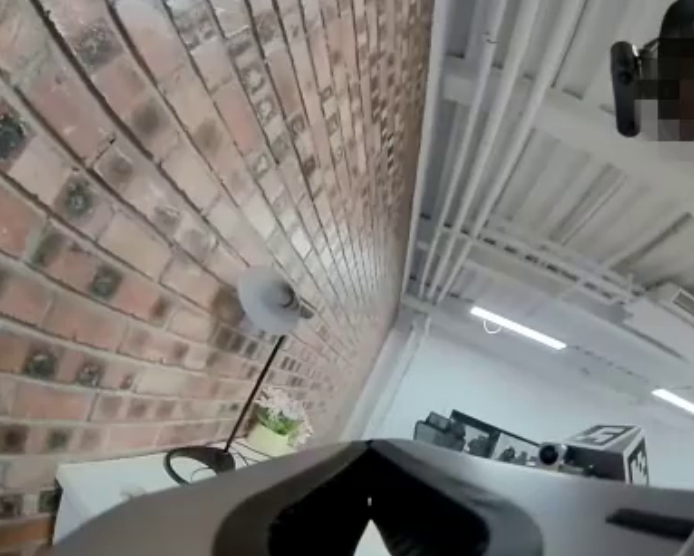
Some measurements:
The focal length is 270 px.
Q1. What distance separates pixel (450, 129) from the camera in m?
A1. about 1.86 metres

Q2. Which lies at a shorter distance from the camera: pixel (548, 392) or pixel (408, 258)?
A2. pixel (408, 258)

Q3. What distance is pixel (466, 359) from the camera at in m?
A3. about 3.91 metres

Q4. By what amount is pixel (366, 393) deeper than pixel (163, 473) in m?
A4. about 3.47 metres

